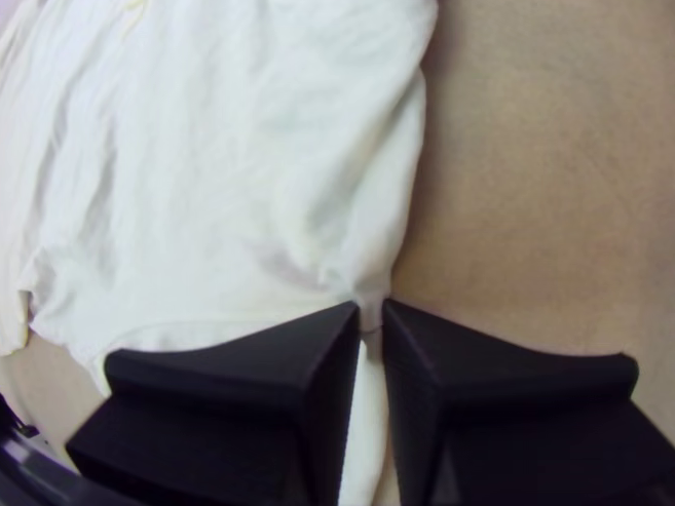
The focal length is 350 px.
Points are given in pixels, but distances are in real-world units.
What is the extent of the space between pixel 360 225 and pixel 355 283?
0.064 feet

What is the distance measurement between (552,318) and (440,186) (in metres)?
0.062

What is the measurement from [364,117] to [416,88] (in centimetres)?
2.0

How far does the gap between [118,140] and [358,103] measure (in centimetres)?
13.7

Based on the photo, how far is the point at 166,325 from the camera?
0.532 ft

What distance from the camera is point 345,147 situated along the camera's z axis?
0.372 ft

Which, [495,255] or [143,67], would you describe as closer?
[495,255]

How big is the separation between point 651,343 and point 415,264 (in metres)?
0.102

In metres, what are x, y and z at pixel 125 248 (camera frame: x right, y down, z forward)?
(-0.113, 0.001, 0.165)

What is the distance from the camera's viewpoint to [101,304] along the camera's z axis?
0.601 feet

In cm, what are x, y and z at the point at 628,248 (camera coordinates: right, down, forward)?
(10.0, 0.2, 9.2)

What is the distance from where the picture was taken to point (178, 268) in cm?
15.4

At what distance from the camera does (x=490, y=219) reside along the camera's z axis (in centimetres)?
10.8

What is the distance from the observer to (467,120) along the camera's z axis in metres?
0.106

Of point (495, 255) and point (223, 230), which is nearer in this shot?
point (495, 255)

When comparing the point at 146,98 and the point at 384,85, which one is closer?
the point at 384,85

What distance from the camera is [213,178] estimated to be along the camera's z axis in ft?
0.461

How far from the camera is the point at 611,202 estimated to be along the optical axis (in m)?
0.093

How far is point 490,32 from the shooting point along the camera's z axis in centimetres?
9.7

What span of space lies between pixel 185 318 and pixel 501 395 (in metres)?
0.152

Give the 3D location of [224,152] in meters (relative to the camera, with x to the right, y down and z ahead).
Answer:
(-0.048, -0.041, 0.137)
